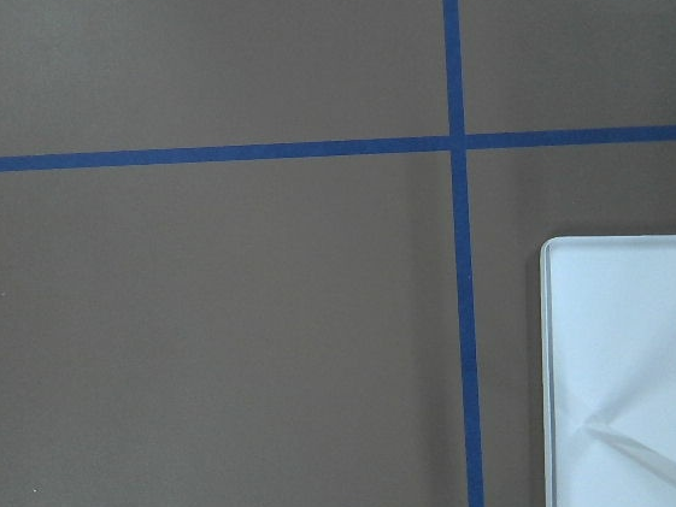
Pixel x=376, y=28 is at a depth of 14.6 inches.
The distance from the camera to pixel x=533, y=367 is 14.3 inches.
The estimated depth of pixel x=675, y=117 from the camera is 14.4 inches.
